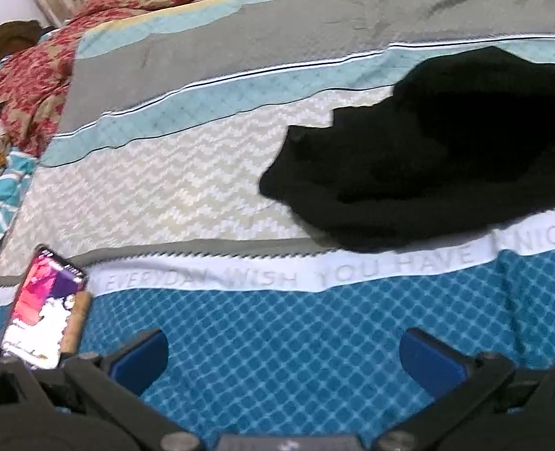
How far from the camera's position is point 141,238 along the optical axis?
1.620 ft

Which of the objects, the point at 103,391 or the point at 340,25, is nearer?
the point at 103,391

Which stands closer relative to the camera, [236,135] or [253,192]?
[253,192]

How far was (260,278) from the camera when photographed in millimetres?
385

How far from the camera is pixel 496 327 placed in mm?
260

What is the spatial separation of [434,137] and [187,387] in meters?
0.350

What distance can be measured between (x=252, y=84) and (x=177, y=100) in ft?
0.514

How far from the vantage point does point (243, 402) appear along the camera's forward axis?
0.297m

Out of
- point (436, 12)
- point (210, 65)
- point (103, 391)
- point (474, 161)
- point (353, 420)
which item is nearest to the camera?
point (103, 391)

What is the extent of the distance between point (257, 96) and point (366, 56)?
0.201 meters

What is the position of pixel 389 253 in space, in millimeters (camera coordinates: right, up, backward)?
(113, -28, -355)

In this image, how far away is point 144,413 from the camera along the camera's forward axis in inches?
2.60

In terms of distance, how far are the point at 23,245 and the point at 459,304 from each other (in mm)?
755

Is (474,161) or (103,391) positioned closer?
(103,391)

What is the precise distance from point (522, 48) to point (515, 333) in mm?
496

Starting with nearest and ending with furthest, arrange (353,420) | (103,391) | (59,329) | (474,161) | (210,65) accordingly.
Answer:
(103,391), (353,420), (474,161), (59,329), (210,65)

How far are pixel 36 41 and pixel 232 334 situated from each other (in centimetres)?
150.5

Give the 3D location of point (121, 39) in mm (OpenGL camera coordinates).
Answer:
(-410, 490, -810)

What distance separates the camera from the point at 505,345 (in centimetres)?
24.7

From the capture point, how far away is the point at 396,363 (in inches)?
10.92

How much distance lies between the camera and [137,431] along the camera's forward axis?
0.060m

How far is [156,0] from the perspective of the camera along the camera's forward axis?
102.0 centimetres

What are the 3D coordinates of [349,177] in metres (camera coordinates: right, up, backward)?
(0.075, 0.051, -0.375)
